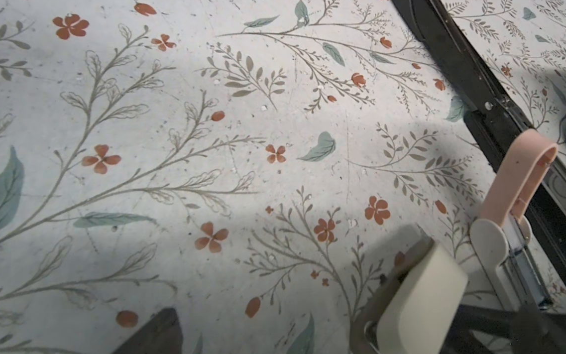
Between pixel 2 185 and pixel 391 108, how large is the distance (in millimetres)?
212

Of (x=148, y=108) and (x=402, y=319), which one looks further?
(x=148, y=108)

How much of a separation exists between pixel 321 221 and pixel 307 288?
0.108ft

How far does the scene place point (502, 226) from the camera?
0.600 feet

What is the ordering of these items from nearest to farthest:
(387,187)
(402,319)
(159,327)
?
(159,327)
(402,319)
(387,187)

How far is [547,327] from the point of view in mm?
74

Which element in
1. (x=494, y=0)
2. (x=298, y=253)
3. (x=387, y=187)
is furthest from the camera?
(x=494, y=0)

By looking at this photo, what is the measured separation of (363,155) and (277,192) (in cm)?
6.2

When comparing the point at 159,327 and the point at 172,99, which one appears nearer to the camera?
the point at 159,327

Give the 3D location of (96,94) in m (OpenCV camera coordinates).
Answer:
(-0.093, -0.041, 0.191)

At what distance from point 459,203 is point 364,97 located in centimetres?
9.6

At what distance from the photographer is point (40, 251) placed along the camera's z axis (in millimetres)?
161

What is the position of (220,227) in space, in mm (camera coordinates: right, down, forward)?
(-29, 22, 178)

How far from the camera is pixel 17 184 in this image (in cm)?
16.8

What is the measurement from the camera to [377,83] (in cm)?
24.0

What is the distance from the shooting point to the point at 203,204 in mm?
181

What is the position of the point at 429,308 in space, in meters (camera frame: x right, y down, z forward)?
(0.064, 0.053, 0.144)

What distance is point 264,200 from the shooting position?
0.188 meters

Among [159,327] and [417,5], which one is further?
[417,5]

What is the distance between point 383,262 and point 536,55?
30.5 centimetres

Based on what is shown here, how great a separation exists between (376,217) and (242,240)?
0.254 feet

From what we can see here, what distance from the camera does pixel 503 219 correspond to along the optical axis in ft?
0.591

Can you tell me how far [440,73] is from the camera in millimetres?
263
